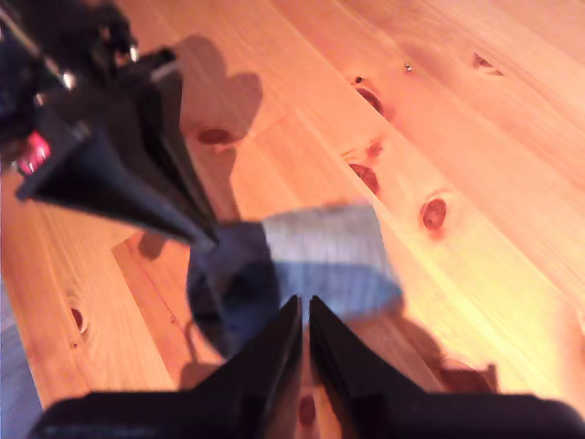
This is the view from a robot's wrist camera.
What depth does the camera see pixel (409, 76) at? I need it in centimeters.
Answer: around 33.9cm
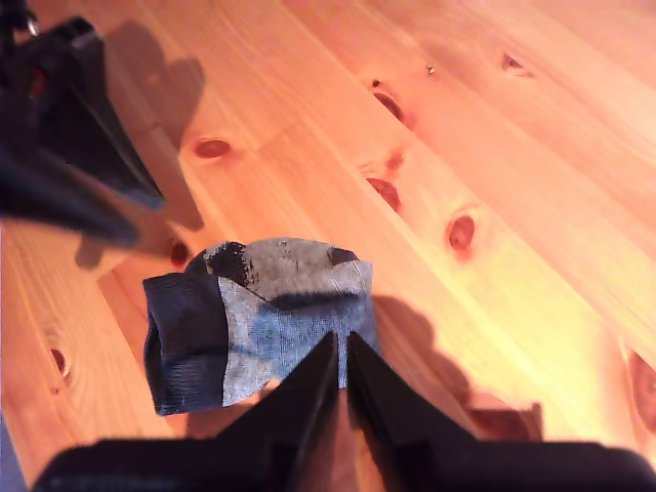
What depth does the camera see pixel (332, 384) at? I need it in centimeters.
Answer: around 10.7cm
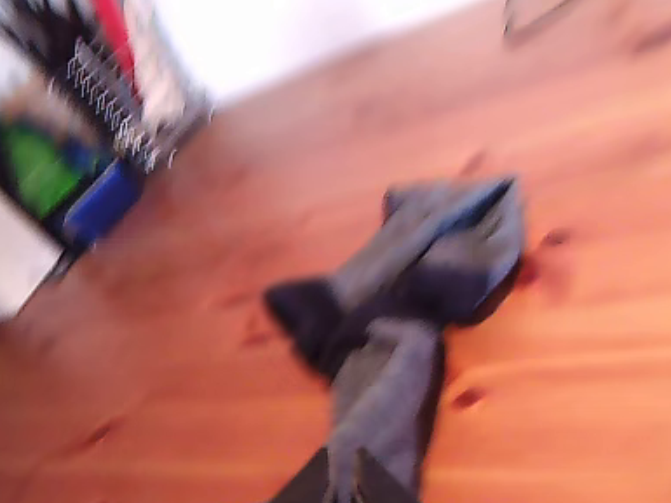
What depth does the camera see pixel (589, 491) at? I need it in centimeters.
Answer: around 29.9cm
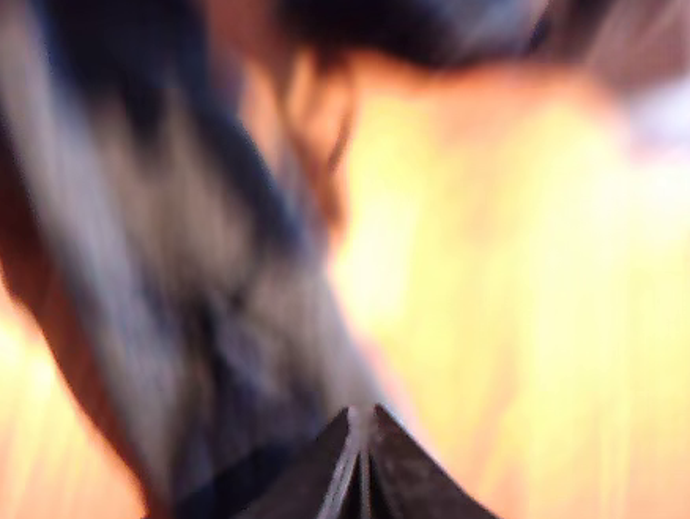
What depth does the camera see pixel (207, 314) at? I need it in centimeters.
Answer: around 16.6cm
